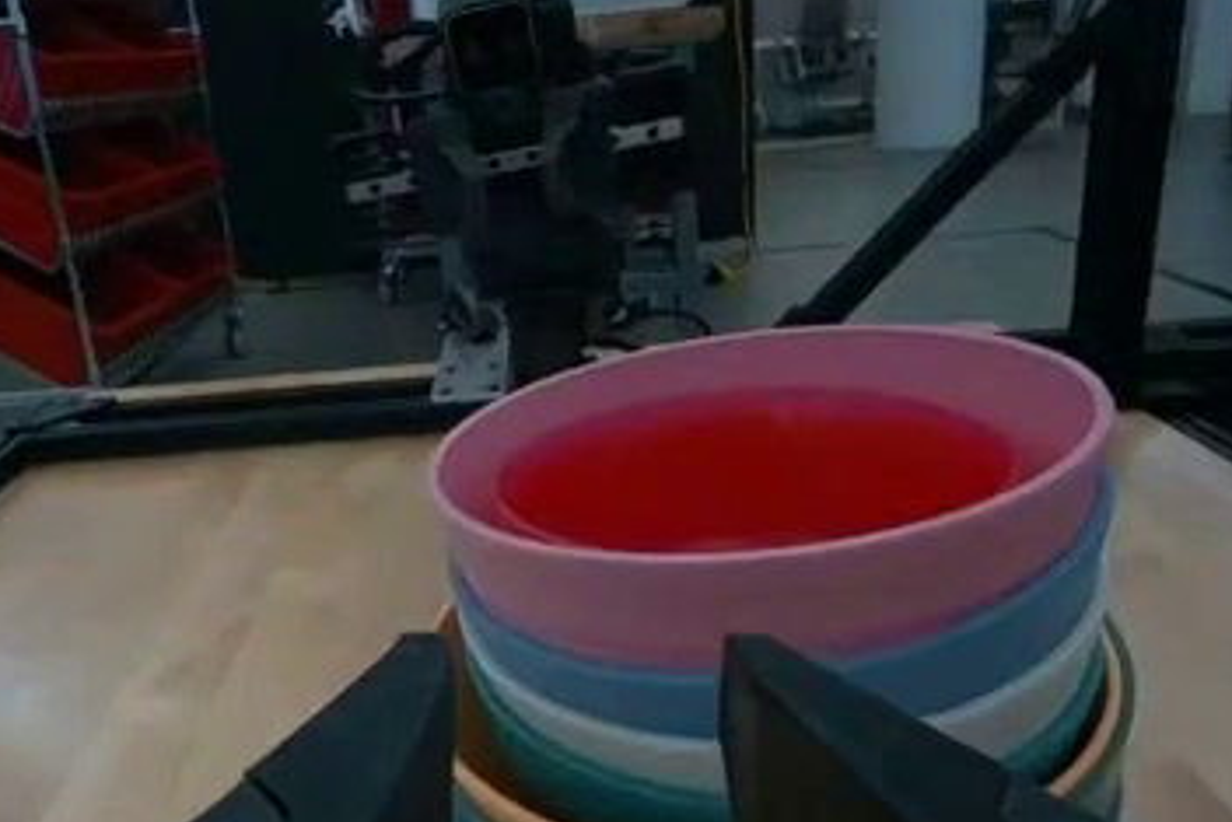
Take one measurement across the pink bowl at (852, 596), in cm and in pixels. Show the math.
Real size ≈ 12.8 cm
Edge pixels: (446, 530), (1100, 461)
Apparent size = sqrt((1100 - 446)^2 + (530 - 461)^2) = 658 px
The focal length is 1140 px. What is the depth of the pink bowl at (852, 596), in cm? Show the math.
Depth = focal length * real size / apparent size = 1140 * 12.8 / 658 = 22.2 cm
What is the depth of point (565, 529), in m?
0.315
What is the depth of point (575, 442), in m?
0.323
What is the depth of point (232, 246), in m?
3.788
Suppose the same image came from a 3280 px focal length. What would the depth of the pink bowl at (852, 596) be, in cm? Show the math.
Depth = focal length * real size / apparent size = 3280 * 12.8 / 658 = 63.8 cm
